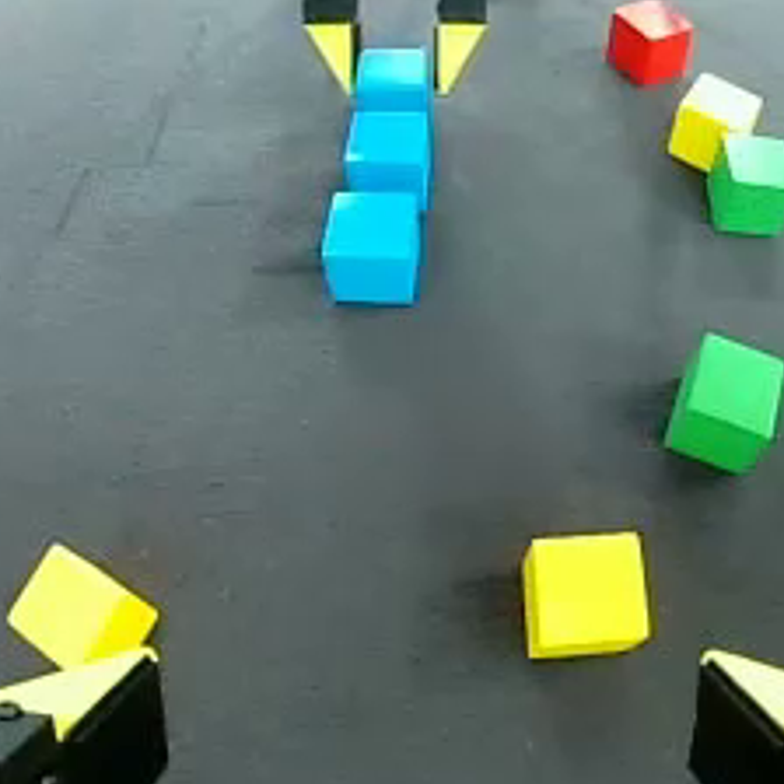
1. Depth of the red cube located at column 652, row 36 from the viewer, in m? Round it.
Somewhere near 0.31 m.
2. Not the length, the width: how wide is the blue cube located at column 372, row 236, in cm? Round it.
Just about 3 cm.
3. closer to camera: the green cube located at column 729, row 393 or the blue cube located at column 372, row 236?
Looks like the green cube.
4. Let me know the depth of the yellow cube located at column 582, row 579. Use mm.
It's roughly 194 mm from the lens.
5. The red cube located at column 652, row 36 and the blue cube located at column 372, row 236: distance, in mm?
I'd say 177 mm.
